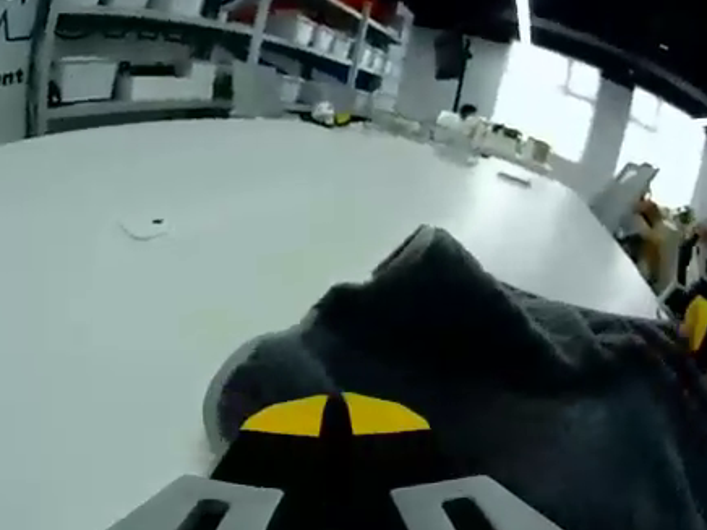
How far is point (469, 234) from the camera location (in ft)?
1.43

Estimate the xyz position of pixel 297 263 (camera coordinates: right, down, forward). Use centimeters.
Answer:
(-4.5, -0.1, 27.4)

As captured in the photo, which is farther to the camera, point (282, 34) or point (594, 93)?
point (594, 93)

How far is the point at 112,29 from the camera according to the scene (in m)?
1.50

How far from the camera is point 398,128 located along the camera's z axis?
1321 millimetres

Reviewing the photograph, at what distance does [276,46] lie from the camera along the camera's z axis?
2889 mm

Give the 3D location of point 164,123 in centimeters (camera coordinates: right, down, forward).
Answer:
(-48.5, -36.0, 73.7)

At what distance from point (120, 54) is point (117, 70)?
12.4 centimetres

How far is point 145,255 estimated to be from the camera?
23.0 centimetres

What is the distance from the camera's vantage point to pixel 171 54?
6.712 feet

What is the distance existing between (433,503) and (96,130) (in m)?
0.88

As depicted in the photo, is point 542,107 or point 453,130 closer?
point 453,130

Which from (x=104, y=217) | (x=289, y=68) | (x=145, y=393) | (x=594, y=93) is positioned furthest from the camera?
(x=594, y=93)

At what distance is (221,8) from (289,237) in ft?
10.01

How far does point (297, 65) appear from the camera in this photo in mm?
3469

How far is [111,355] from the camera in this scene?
0.467 feet

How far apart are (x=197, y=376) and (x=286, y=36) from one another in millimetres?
3119

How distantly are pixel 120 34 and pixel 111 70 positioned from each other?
50.4 cm

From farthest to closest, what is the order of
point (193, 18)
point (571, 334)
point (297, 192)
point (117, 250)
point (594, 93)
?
point (594, 93), point (193, 18), point (297, 192), point (117, 250), point (571, 334)

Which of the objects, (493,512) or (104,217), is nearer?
(493,512)

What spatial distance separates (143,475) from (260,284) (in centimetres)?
15.6

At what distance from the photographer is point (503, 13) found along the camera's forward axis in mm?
3976

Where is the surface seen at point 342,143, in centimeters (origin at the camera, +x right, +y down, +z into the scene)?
(-2.6, -32.7, 88.7)
